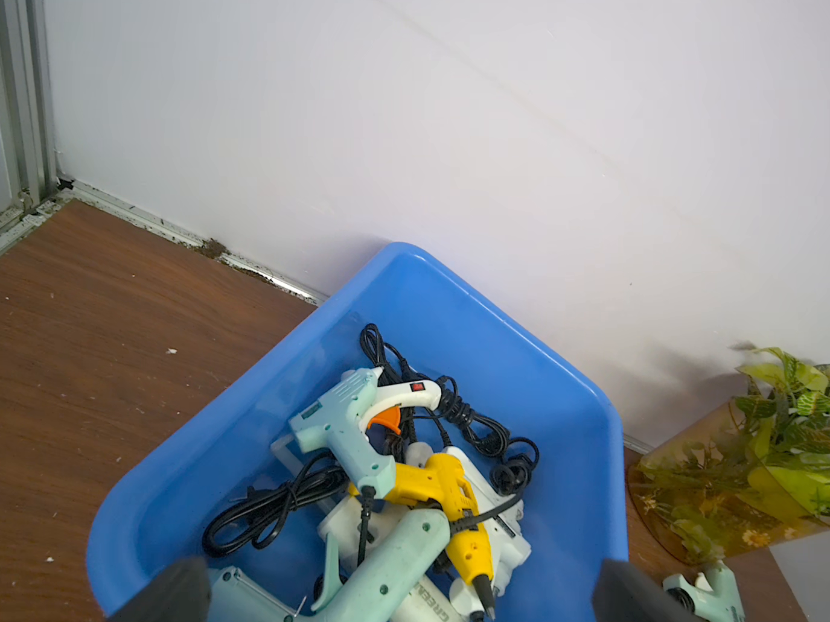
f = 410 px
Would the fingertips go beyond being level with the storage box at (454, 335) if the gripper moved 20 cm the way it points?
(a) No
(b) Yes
a

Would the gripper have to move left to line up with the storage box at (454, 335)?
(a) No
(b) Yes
a

